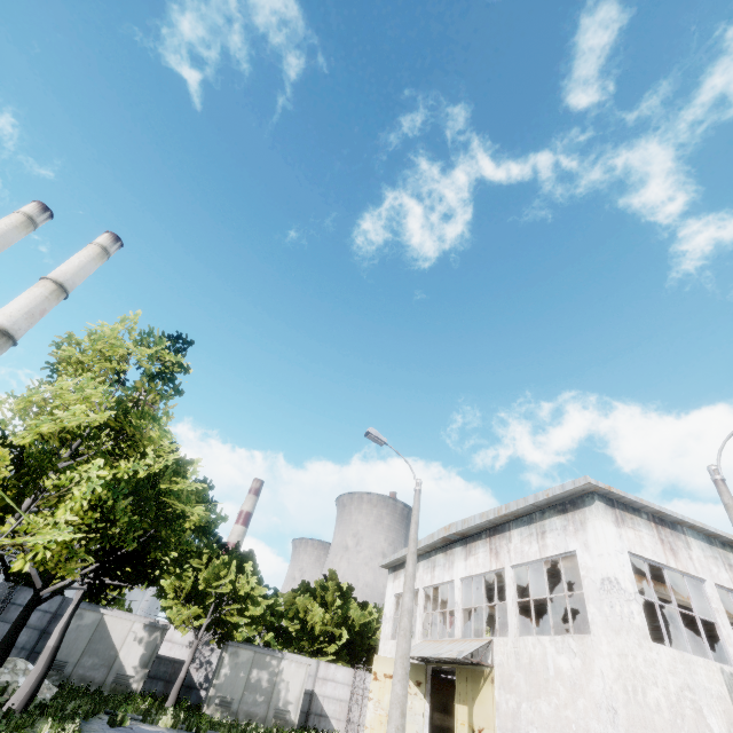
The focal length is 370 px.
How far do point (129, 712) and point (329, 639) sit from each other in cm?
1528

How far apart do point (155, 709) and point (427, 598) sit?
57.7ft

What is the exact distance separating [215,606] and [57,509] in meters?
18.3

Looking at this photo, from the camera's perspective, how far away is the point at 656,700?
10.3 metres

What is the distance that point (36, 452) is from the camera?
7000 millimetres

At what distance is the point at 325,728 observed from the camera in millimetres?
24609

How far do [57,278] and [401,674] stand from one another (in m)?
39.9

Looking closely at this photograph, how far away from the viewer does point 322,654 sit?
28406 mm

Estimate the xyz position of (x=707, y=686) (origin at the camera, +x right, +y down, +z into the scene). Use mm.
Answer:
(10314, 9690, 11094)

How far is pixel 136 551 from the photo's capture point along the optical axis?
11969 millimetres

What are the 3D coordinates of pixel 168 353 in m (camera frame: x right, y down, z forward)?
(-5.95, -0.40, 11.04)

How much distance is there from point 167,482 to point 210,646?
1979 centimetres

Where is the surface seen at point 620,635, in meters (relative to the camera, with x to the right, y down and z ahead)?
(7.77, 8.23, 11.23)

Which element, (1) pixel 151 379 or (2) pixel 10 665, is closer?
(1) pixel 151 379

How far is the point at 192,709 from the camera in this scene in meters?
19.3

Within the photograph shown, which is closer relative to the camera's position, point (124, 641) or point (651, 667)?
point (651, 667)

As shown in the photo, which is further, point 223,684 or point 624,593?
point 223,684

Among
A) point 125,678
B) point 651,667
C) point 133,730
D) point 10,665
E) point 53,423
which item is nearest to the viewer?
point 53,423

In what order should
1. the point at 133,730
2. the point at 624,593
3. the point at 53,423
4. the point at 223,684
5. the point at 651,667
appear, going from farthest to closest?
the point at 223,684 → the point at 133,730 → the point at 624,593 → the point at 651,667 → the point at 53,423

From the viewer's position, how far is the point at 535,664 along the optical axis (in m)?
13.5

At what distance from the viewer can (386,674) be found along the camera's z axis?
19.3 meters

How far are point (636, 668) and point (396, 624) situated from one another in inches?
725

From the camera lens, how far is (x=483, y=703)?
49.0 feet
